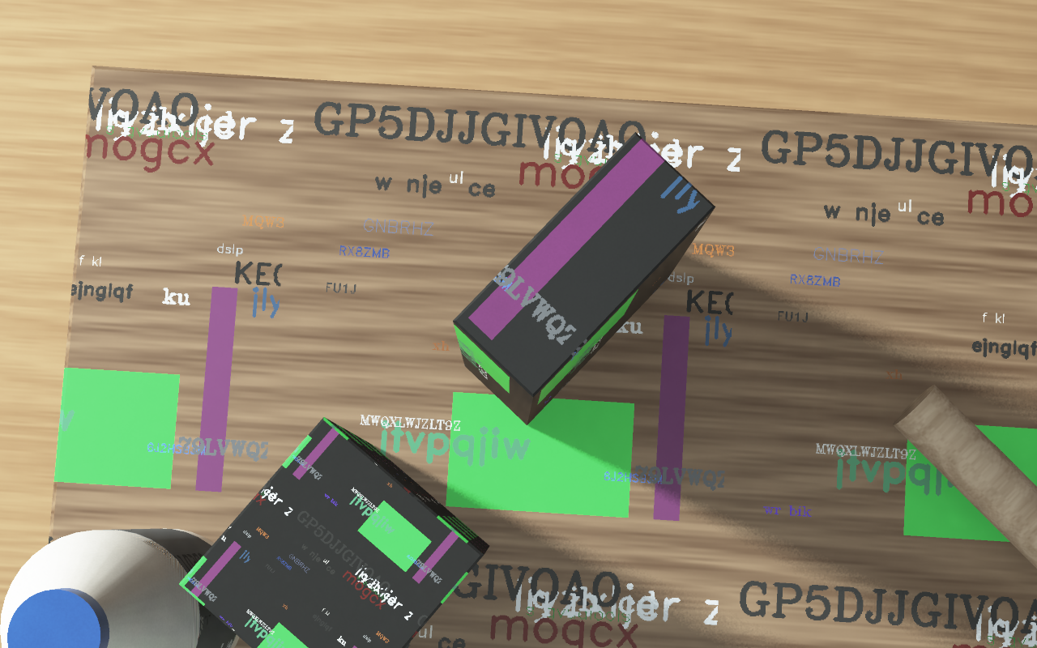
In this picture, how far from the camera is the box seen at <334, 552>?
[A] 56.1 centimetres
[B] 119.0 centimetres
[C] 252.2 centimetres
[A] 56.1 centimetres

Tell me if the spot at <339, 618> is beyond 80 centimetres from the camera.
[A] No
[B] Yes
[A] No

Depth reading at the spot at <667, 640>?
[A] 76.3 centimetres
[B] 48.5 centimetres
[A] 76.3 centimetres

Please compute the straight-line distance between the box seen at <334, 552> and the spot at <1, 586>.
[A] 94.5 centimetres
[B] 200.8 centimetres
[A] 94.5 centimetres

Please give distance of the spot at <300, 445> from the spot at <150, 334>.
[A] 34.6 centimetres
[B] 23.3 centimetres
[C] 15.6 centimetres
[B] 23.3 centimetres

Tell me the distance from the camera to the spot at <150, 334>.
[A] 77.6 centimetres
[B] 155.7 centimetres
[A] 77.6 centimetres

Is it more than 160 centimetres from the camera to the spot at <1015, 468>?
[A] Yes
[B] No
[B] No

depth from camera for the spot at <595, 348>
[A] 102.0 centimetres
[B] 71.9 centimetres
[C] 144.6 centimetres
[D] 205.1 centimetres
[B] 71.9 centimetres

